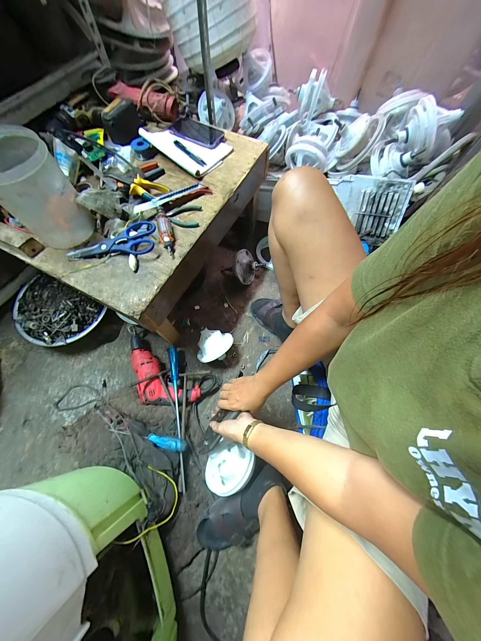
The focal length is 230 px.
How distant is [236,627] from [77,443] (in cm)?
59.2

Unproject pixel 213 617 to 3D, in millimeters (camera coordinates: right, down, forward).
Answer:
(-62, 686, 526)

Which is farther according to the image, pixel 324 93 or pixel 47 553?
pixel 324 93

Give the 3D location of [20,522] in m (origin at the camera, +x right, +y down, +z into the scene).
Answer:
(-0.282, 0.260, 0.293)

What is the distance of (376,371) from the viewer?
0.253 m

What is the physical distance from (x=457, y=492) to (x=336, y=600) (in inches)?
8.64

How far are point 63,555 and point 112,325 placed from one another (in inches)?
24.27

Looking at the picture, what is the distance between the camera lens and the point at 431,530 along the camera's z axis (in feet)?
0.594

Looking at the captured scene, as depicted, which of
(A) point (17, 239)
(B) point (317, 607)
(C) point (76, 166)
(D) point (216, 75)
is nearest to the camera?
(B) point (317, 607)

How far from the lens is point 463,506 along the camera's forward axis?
15.9cm

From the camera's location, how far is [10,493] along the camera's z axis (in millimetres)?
351

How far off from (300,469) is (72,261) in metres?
0.610

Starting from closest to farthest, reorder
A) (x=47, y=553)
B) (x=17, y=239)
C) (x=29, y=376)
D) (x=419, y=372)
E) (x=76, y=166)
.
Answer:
(x=419, y=372)
(x=47, y=553)
(x=17, y=239)
(x=76, y=166)
(x=29, y=376)

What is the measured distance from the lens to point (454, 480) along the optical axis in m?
0.167

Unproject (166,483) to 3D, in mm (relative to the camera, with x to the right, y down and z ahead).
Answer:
(-186, 410, 573)

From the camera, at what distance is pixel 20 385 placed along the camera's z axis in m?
0.717

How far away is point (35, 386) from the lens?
2.366 ft

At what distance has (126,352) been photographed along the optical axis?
0.783 m

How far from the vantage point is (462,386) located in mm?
177

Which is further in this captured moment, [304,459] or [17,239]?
[17,239]

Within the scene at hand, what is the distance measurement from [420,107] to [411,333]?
0.846 metres

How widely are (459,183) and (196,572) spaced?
868mm

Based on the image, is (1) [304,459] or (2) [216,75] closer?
(1) [304,459]
